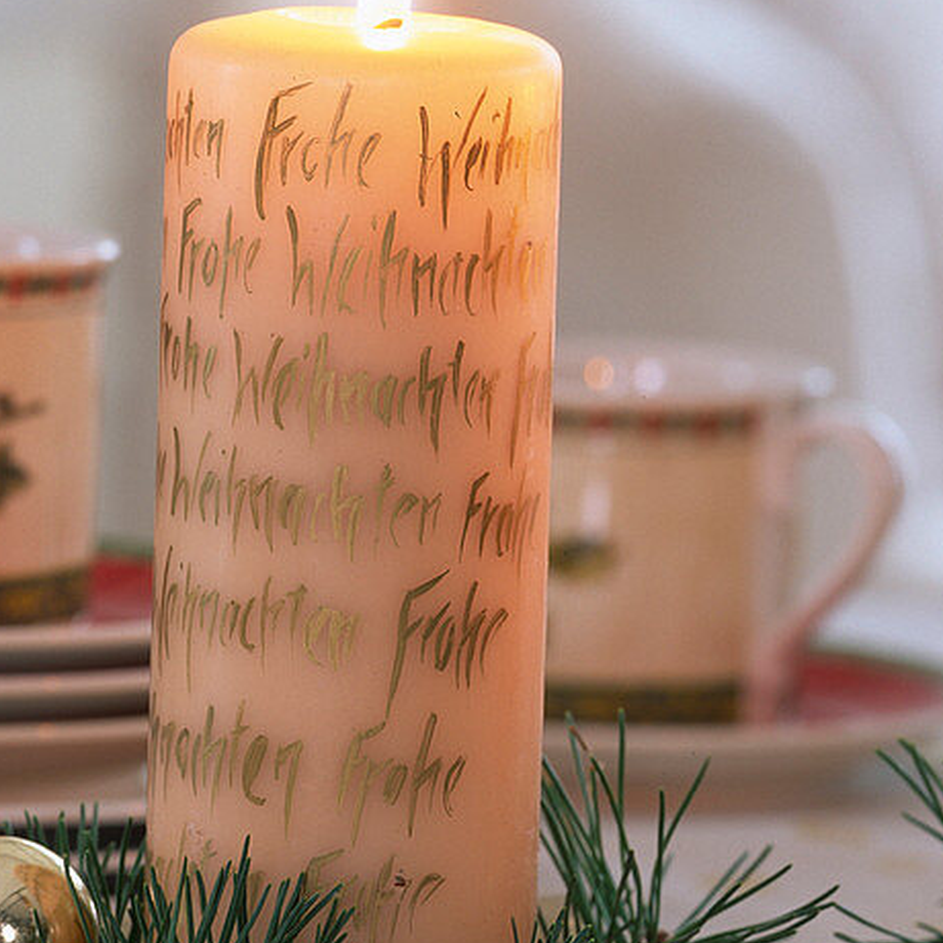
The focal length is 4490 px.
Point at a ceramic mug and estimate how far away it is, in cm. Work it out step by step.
Pixel: (693, 527)
Edge pixels: (636, 716), (749, 351)
Size in pixels = √((749 − 636)² + (716 − 351)²) = 382 px
True size ≈ 9.7 cm
Distance from the camera = focal length × true size ÷ size in pixels = 4490 × 9.7 ÷ 382 = 114.0 cm
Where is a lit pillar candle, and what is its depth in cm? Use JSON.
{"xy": [355, 466], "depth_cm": 73.5}
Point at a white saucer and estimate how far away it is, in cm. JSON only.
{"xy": [798, 741], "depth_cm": 109.7}
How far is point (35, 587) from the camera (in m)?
1.024
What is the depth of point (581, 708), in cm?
112.3
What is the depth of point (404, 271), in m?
0.733
